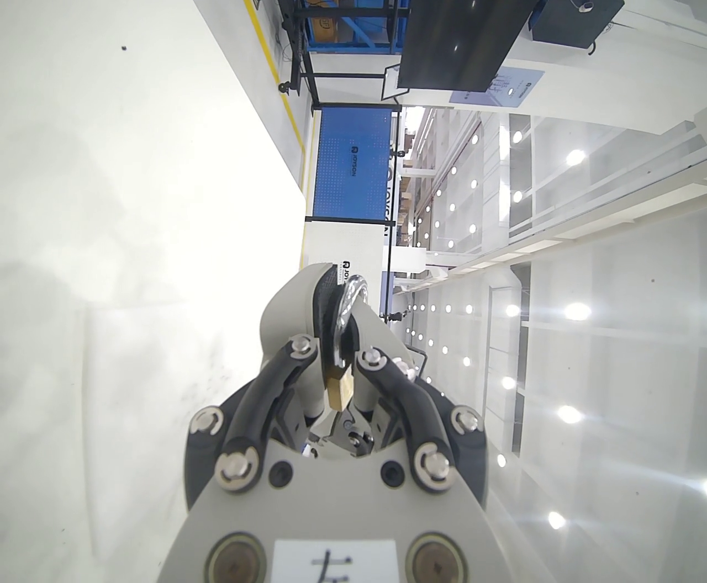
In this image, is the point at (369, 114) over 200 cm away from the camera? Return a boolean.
True
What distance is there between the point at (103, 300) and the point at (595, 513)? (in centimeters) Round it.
About 559 cm, straight-line.
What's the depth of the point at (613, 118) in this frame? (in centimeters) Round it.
Looks like 260 cm.
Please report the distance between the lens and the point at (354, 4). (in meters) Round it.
It's 2.07 m away.
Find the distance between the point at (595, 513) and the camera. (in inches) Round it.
About 125 in.
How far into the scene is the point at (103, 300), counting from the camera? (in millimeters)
About 173 mm from the camera.
